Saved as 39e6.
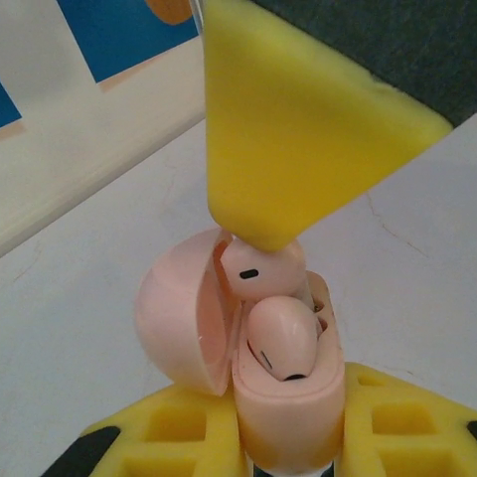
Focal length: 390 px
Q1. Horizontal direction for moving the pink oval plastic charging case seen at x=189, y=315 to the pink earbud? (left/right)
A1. Right.

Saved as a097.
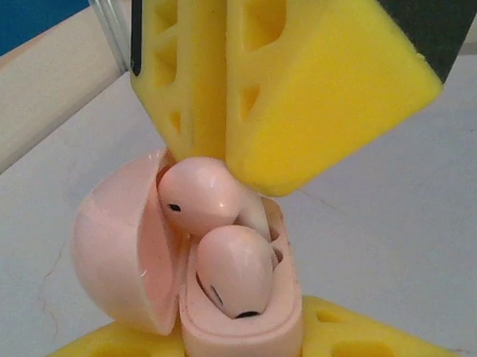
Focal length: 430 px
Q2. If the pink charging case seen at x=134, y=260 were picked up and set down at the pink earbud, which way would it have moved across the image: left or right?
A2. Right.

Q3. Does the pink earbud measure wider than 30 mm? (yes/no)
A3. No.

